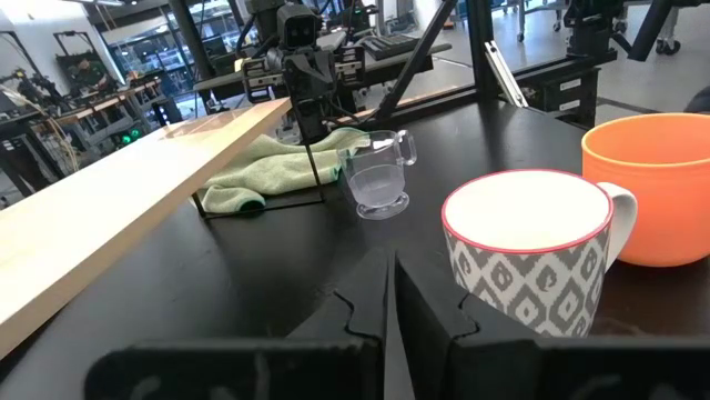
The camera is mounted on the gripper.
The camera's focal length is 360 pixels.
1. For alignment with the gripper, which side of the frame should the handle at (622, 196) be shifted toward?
left
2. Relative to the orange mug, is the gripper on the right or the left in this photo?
left
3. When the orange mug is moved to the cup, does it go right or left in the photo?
left
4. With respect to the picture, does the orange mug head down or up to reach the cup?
down
